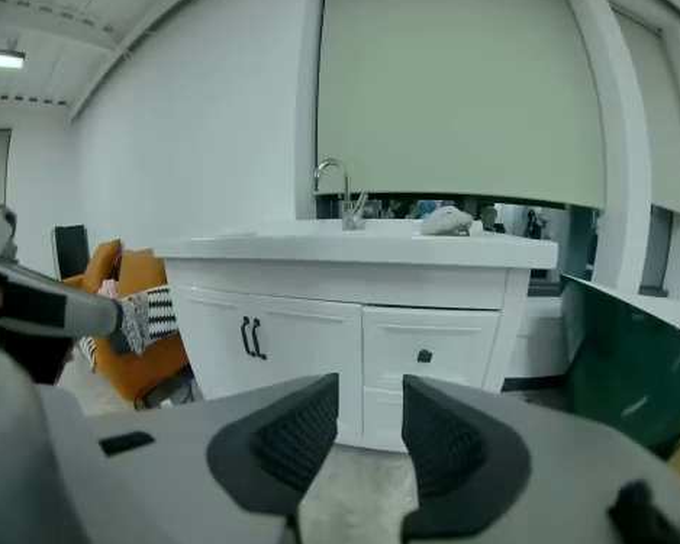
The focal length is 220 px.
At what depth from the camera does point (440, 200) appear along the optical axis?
1012 mm

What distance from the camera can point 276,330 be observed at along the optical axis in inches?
21.70

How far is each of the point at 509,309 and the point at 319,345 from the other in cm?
43.8

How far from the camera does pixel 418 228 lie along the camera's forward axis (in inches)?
31.35

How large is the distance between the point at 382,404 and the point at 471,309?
13.26 inches

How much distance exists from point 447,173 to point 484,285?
0.772 meters

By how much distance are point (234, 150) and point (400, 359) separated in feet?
3.952

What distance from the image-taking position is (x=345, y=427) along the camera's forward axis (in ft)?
1.891

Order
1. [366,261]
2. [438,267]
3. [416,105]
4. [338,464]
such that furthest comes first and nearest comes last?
[416,105] > [338,464] > [366,261] > [438,267]

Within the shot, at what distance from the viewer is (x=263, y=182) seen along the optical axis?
99.6cm

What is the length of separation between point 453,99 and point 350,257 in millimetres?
1047

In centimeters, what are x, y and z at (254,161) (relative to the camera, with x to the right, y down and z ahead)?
(-42.7, -53.3, 98.8)

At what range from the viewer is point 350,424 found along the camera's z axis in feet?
1.867

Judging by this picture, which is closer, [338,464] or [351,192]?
[338,464]

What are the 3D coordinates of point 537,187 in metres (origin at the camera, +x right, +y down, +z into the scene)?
(0.953, -0.419, 0.781)

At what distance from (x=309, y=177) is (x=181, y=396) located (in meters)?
1.192

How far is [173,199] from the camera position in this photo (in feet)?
4.013

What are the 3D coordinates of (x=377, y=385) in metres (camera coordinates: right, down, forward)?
(0.089, 0.283, 0.505)

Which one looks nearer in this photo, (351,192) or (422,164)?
(422,164)

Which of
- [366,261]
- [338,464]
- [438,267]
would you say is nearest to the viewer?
[438,267]

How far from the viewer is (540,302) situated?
2.563ft

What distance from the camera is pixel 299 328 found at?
1.731 feet

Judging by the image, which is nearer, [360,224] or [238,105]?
[360,224]
